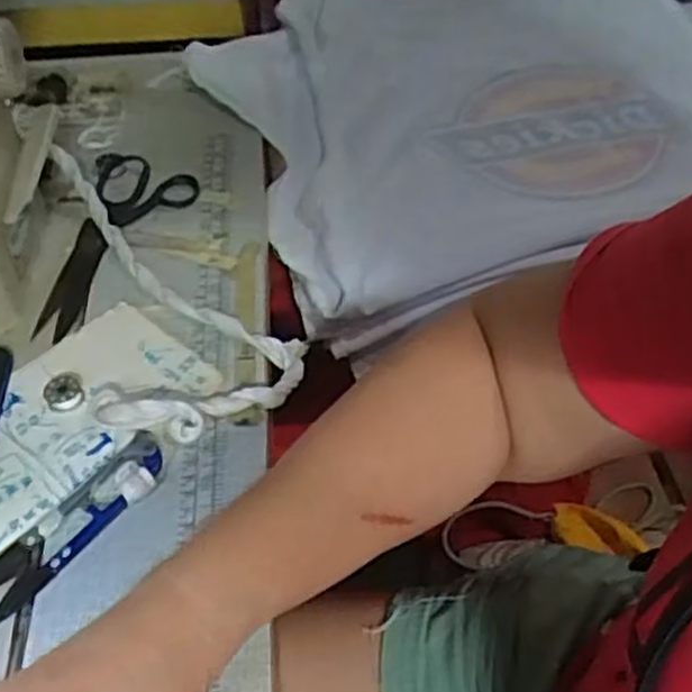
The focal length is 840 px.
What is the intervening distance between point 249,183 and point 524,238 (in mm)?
218

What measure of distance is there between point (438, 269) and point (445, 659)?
11.10 inches

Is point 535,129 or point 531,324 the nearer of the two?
point 531,324

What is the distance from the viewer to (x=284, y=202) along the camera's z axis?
65.7 centimetres

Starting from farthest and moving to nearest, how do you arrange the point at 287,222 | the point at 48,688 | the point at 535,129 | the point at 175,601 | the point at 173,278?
the point at 535,129, the point at 287,222, the point at 173,278, the point at 175,601, the point at 48,688

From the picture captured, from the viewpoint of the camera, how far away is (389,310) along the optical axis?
2.069ft

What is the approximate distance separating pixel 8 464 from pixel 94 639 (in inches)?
8.31

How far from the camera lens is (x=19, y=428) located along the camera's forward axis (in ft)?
1.535

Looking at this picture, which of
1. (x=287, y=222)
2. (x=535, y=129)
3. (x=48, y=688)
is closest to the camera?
(x=48, y=688)

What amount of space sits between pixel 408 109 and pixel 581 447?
445 millimetres

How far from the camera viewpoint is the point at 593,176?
71.2 centimetres

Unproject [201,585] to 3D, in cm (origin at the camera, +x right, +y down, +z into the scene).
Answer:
(-4.9, 8.2, 28.4)

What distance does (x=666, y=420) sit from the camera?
0.330 metres

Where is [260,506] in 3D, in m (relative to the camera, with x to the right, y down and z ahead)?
(-0.033, 0.061, 0.317)

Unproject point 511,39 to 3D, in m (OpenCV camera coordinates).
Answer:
(0.156, -0.287, 0.797)

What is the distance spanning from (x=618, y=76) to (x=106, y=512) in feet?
1.957

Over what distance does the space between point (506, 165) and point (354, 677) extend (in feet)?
1.399

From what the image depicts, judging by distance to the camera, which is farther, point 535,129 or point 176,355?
point 535,129

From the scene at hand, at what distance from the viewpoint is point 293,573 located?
308 mm

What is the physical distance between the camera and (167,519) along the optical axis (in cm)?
42.9

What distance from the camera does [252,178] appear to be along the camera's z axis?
65.3 cm

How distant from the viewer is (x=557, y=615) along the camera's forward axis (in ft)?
1.675

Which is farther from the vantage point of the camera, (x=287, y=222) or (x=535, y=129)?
(x=535, y=129)
